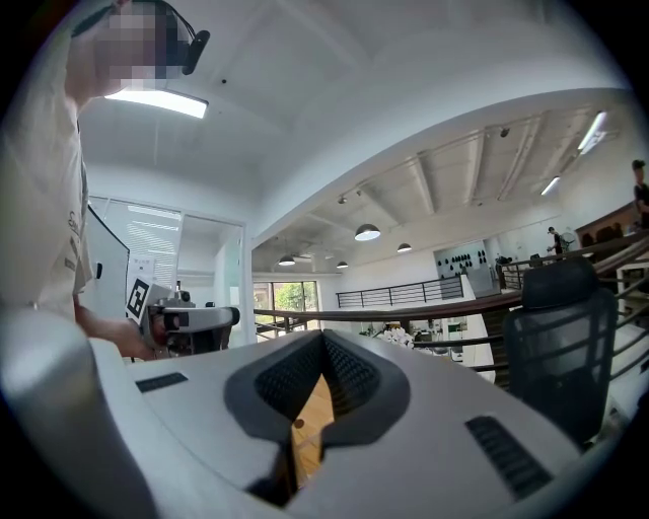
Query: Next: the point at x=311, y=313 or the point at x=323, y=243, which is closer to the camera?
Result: the point at x=311, y=313
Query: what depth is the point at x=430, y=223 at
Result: 19.1 feet
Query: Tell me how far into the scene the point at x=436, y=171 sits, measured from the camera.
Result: 10.9 feet
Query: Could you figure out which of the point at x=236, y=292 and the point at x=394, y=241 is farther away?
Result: the point at x=394, y=241
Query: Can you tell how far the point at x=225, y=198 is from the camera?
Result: 7.0 feet
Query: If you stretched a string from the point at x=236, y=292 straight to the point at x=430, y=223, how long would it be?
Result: 23.9 feet
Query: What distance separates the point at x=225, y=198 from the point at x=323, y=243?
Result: 16.4 feet
